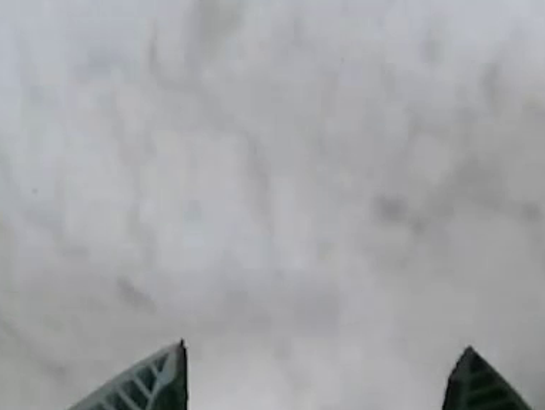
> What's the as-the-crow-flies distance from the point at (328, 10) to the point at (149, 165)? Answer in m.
0.051 metres
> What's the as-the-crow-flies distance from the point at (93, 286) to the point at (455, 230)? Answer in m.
0.082 metres
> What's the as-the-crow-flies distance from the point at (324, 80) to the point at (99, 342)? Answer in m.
0.078 metres
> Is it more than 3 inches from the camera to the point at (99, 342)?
yep
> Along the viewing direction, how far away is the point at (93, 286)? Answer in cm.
14.6 centimetres
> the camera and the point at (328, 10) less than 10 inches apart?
yep
